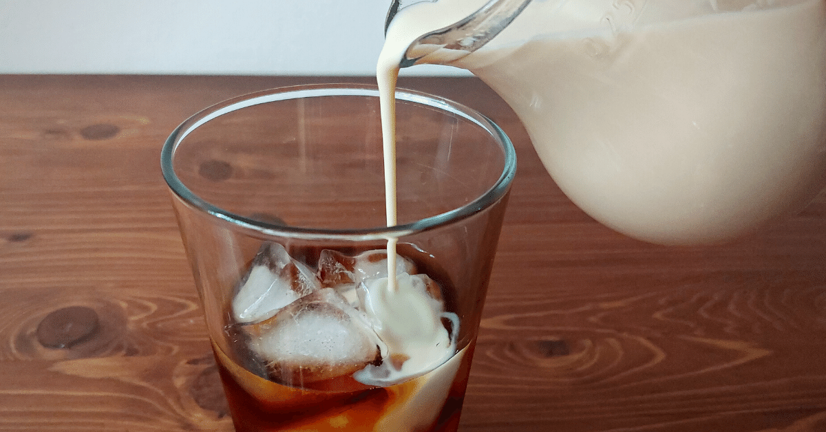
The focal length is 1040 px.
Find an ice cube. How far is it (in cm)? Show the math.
Location: (315, 340)
Endpoints: (249, 344), (376, 336)
Span in the image = sqrt((376 - 249)**2 + (344 - 336)**2) = 127 px
True span ~ 3.2 cm
Distance from the camera = focal length * true span / span in the image = 1040 * 3.2 / 127 = 26.2 cm
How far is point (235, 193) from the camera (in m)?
0.293
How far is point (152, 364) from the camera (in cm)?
33.1
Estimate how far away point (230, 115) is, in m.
0.284
